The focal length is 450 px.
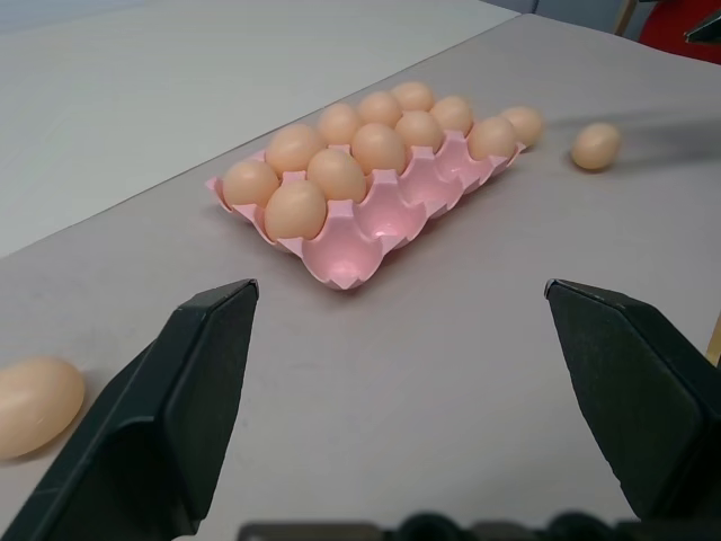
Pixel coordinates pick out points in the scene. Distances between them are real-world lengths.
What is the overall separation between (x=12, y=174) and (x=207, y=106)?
0.162 meters

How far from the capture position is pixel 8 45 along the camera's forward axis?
44.9cm

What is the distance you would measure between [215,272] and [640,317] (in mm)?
243

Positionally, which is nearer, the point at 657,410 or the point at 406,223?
the point at 657,410

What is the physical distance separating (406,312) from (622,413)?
0.619 ft

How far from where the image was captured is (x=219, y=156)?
1.177 ft

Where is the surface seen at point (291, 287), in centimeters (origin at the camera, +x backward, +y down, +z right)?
(-27.2, 1.0, -4.2)

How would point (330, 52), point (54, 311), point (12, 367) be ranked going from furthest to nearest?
point (330, 52) → point (54, 311) → point (12, 367)

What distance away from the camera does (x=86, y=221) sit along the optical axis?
0.295 metres

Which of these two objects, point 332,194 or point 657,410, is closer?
point 657,410

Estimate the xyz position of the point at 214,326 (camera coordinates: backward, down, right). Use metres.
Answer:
(-0.075, 0.009, -0.025)

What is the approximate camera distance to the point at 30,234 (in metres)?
0.282

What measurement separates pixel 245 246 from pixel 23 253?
135mm

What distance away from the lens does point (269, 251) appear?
0.959ft

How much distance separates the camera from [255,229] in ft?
1.005

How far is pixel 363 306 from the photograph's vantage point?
266 mm

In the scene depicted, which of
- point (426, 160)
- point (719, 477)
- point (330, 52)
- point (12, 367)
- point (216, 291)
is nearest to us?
point (719, 477)

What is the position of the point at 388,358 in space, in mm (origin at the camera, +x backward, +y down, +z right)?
(-238, 46, 15)

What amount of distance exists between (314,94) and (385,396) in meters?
0.325

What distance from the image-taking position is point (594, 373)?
0.085m

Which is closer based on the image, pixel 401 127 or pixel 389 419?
pixel 389 419

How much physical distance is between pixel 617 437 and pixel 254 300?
0.077 meters

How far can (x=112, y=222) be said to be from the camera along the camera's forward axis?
0.974 ft
